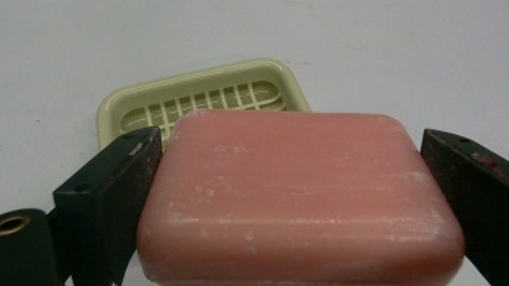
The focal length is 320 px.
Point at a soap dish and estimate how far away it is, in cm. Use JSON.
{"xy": [253, 85], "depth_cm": 21.6}
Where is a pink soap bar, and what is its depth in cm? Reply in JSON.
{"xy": [298, 206], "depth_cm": 7.1}
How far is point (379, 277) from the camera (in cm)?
6.7
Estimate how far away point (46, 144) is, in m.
0.206
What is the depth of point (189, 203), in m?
0.071
